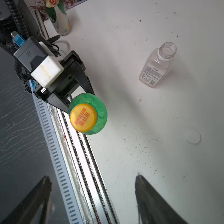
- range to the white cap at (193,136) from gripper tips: 16.9 inches.
